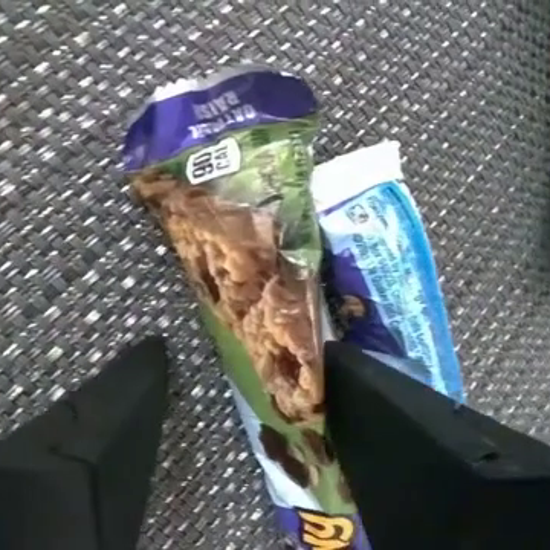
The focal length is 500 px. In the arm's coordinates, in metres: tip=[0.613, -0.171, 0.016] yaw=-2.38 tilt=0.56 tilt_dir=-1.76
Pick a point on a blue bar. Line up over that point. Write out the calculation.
Blue bar: pixel (396, 275)
Going straight down, the gripper lands at: (253, 365)
Offset right in the picture: about 0.025 m
Offset up in the picture: about 0.020 m
Picture right, in the arm's axes = (cos(yaw), sin(yaw)) = (cos(-2.38), sin(-2.38)) = (-0.724, -0.690)
Picture up, in the arm's axes = (-sin(yaw), cos(yaw)) = (0.690, -0.724)
Move = offset right * picture right + offset up * picture up = 0.025 * (-0.724, -0.690) + 0.020 * (0.690, -0.724) = (-0.004, -0.032) m
New position = tip + move = (0.613, -0.171) + (-0.004, -0.032) = (0.609, -0.203) m
Distance to move = sqrt((-0.004)^2 + (-0.032)^2) = 0.032 m
Lined up before the move (within 0.02 m)? 0.032 >= 0.02, so no
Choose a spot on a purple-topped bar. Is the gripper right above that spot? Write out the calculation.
Purple-topped bar: pixel (240, 262)
Going straight down, the gripper lands at: (253, 365)
Offset right in the picture: about -0.013 m
Offset up in the picture: about 0.023 m
Picture right, in the arm's axes = (cos(yaw), sin(yaw)) = (cos(-2.38), sin(-2.38)) = (-0.724, -0.690)
Picture up, in the arm's axes = (-sin(yaw), cos(yaw)) = (0.690, -0.724)
Move = offset right * picture right + offset up * picture up = -0.013 * (-0.724, -0.690) + 0.023 * (0.690, -0.724) = (0.025, -0.008) m
New position = tip + move = (0.613, -0.171) + (0.025, -0.008) = (0.638, -0.179) m
Distance to move = sqrt(0.025^2 + (-0.008)^2) = 0.026 m
Lined up (within 0.02 m)? 0.026 >= 0.02, so no
